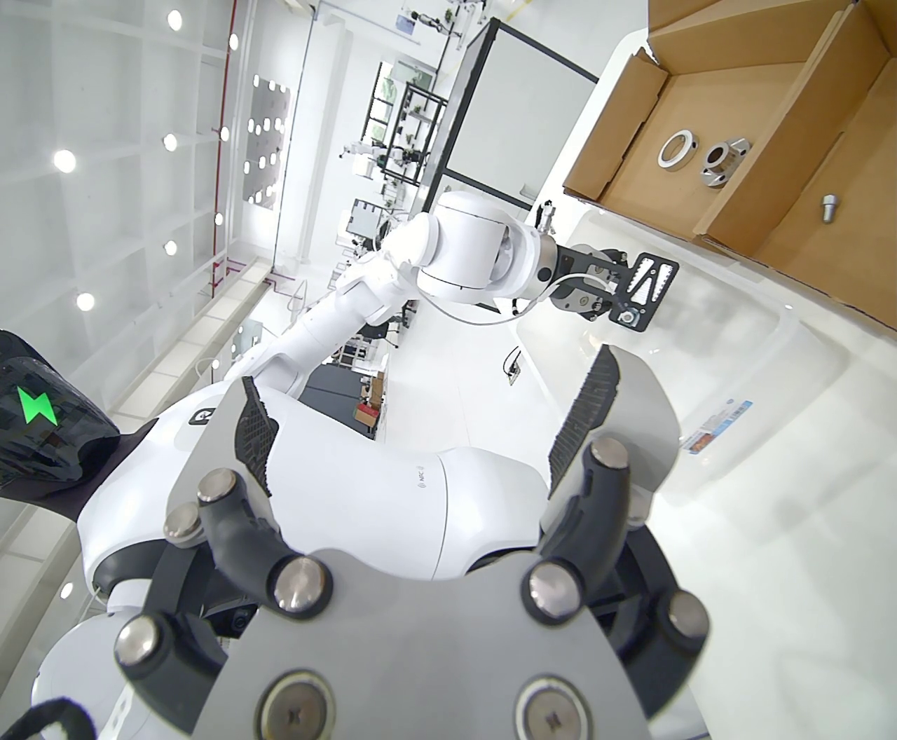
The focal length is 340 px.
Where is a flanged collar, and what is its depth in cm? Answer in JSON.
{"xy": [722, 162], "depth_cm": 33.6}
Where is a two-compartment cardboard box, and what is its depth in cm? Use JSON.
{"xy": [602, 162], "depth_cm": 52.6}
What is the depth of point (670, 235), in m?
0.399
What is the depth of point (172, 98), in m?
4.701
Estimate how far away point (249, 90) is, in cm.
569.6
